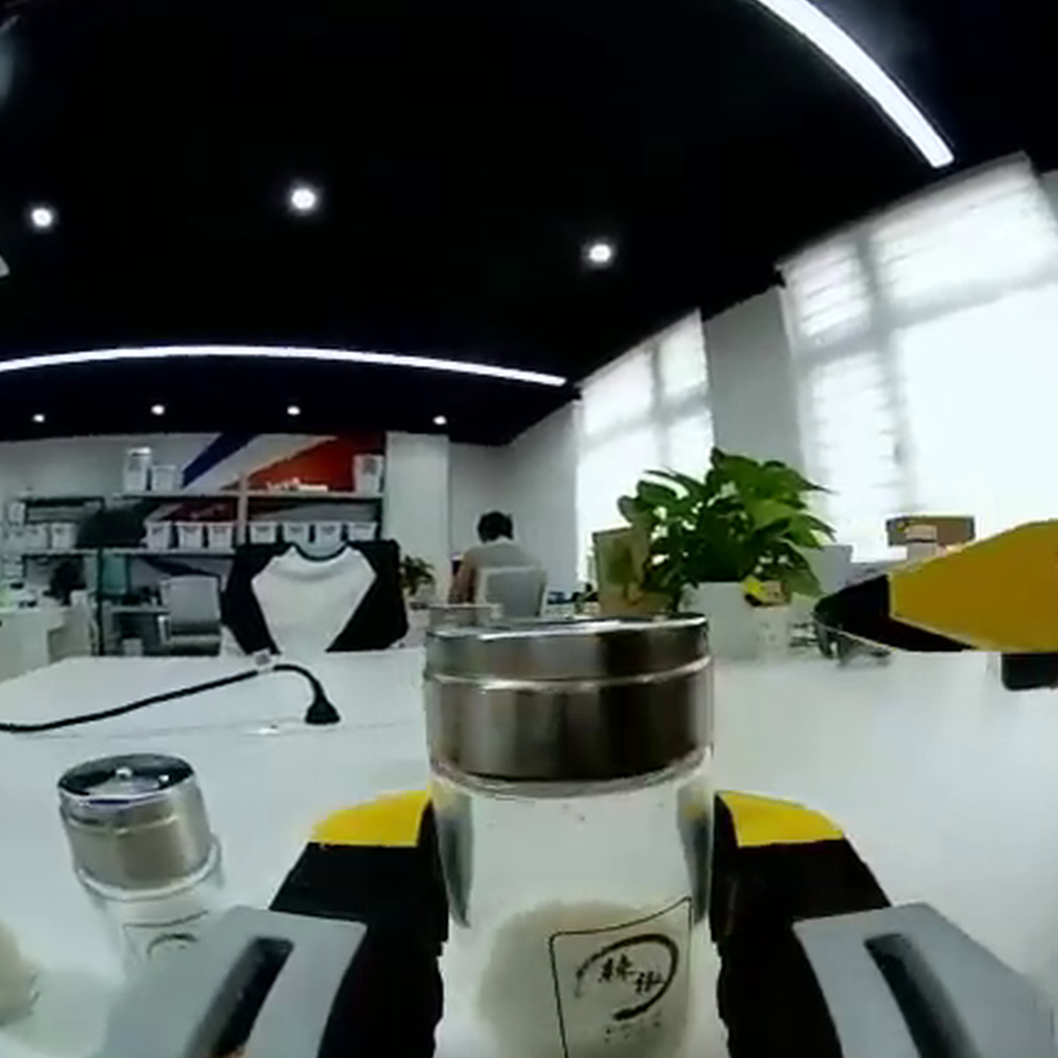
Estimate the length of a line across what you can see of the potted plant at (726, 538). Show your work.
True size ≈ 30.9 cm
Edges: (668, 598), (794, 471)
Apparent size = √((794 − 668)² + (598 − 471)²) = 179 px
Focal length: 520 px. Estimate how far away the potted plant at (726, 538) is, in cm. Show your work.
Depth = focal length × true size ÷ apparent size = 520 × 30.9 ÷ 179 = 89.8 cm
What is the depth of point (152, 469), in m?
3.709
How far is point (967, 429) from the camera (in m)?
1.720
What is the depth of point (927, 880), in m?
0.160
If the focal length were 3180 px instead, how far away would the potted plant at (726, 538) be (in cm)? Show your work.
Depth = focal length × true size ÷ apparent size = 3180 × 30.9 ÷ 179 = 548.9 cm
